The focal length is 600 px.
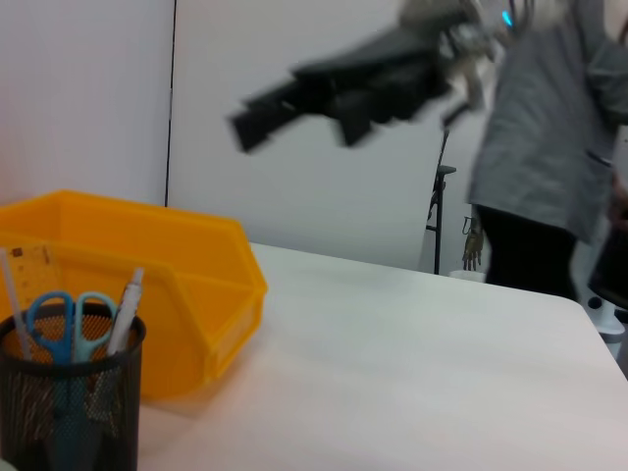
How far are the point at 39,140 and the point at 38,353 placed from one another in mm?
284

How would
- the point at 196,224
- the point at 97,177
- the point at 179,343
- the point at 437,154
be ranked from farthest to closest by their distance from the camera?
1. the point at 437,154
2. the point at 97,177
3. the point at 196,224
4. the point at 179,343

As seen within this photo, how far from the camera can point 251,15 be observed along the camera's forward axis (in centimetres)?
83.5

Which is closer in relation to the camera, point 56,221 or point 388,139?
point 56,221

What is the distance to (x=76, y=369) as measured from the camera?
1.042ft

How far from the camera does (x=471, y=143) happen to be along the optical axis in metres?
2.735

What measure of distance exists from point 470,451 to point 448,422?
0.038 m

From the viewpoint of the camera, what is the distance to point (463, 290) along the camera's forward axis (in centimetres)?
78.6

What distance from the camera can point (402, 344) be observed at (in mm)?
616

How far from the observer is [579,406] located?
1.774ft

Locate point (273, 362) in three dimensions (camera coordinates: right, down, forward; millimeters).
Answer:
(-32, 115, 551)

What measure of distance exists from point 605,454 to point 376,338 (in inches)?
9.12

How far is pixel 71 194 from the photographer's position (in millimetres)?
571

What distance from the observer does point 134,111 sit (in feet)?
2.490

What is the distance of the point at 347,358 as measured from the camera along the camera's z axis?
0.575 metres

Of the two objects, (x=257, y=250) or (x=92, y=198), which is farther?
(x=257, y=250)

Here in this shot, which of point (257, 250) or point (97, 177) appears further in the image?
point (257, 250)

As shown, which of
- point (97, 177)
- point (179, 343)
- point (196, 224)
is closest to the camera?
point (179, 343)

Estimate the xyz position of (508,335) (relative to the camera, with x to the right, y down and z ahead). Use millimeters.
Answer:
(224, 108, 670)

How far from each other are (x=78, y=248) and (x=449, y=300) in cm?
46.9

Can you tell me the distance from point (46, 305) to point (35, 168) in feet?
0.844

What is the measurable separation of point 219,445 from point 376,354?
208 mm

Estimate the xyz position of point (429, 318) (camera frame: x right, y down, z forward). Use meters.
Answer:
(0.140, 0.093, 0.690)
